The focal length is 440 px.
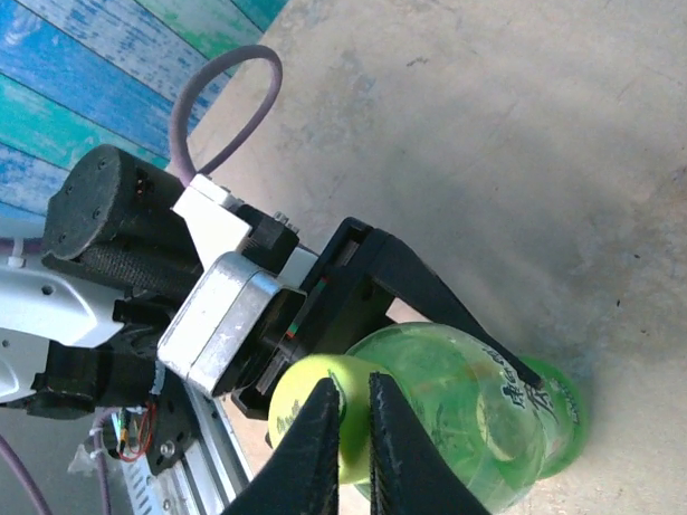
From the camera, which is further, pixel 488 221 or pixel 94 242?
pixel 488 221

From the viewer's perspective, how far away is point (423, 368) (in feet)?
0.400

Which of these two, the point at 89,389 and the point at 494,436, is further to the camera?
the point at 89,389

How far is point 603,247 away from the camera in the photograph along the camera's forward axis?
277 millimetres

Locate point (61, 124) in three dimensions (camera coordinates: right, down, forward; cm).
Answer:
(-36.4, -17.2, 56.3)

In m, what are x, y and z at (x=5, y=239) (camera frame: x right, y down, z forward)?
(-0.168, -0.009, 0.216)

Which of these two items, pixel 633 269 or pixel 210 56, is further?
pixel 210 56

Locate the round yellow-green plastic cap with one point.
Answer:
[293,404]

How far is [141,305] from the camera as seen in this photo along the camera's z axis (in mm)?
258

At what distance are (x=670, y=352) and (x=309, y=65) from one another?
43.7 cm

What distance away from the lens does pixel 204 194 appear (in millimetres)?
153

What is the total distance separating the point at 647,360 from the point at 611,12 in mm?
252

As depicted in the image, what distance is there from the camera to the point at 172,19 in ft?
1.835

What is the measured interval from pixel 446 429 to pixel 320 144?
1.247ft

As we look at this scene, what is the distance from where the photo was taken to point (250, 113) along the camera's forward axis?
0.537 meters

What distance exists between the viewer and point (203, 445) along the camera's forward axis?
425 millimetres

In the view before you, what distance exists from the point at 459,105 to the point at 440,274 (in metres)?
0.148

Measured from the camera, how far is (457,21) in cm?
39.7
